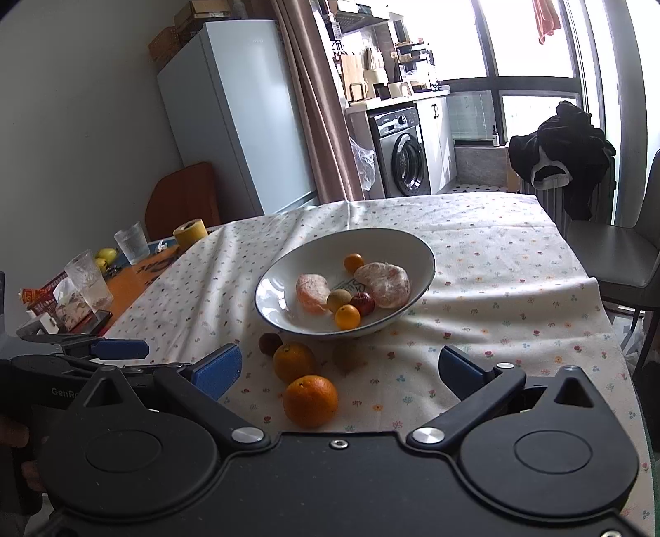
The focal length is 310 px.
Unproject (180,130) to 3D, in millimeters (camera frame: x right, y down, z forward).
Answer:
(-749, -673, 1212)

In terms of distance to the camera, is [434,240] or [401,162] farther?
[401,162]

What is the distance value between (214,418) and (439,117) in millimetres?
2725

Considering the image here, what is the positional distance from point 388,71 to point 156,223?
96.01 inches

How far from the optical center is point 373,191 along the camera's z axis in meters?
1.734

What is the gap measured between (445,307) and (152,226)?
1.398 m

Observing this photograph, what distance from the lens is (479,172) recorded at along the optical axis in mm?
2526

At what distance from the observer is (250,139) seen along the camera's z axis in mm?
1069

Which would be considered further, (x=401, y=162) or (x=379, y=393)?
(x=401, y=162)

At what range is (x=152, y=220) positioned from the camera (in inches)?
49.23

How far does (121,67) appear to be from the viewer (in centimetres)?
93.9

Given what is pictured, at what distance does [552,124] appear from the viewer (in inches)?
34.83

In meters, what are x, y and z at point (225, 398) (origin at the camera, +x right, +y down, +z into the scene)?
(-0.108, 0.120, 0.263)

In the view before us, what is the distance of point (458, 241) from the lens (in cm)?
40.9

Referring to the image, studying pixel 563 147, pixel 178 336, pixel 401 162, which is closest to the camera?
pixel 178 336

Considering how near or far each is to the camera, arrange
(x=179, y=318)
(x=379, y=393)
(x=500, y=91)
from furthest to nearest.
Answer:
(x=500, y=91) → (x=179, y=318) → (x=379, y=393)

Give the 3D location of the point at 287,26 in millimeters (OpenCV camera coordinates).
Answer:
(-227, -1087, 1027)

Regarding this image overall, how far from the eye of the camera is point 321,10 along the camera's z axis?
1245mm

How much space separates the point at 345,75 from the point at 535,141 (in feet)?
3.637

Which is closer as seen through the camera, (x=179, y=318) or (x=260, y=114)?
(x=179, y=318)

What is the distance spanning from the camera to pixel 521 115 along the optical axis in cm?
210.1

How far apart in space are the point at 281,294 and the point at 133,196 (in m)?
1.282

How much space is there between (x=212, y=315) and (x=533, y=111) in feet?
9.416
